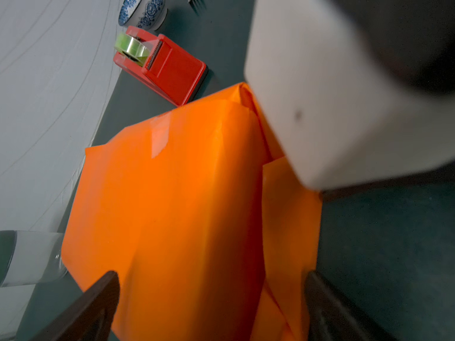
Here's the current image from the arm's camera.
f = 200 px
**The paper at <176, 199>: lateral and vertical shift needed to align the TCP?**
The move is 17 mm to the left and 29 mm up.

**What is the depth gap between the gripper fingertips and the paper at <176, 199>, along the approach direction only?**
Close to 24 mm.

